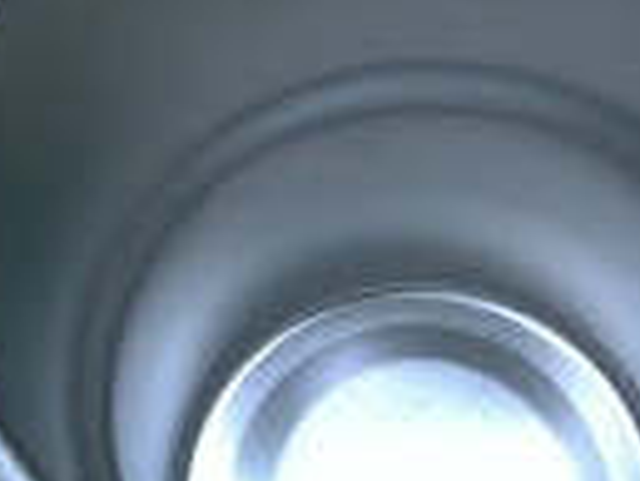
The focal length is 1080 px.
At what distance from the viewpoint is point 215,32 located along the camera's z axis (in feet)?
0.30

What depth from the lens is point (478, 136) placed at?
10.3 centimetres

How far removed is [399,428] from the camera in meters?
0.12

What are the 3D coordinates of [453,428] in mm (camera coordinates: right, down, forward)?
(15, 20, 119)

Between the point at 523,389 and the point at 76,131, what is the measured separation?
0.195 ft

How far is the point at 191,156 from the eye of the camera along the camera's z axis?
97mm

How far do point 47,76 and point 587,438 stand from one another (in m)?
0.07

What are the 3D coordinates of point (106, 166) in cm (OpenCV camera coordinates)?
(-1.8, -0.6, 9.0)

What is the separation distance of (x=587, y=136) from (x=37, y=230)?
0.05 meters

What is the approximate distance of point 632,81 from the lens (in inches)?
3.68

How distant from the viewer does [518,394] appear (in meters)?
0.12

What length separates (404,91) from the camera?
0.10 meters

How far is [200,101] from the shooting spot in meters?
0.09

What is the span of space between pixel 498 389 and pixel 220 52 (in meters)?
0.05
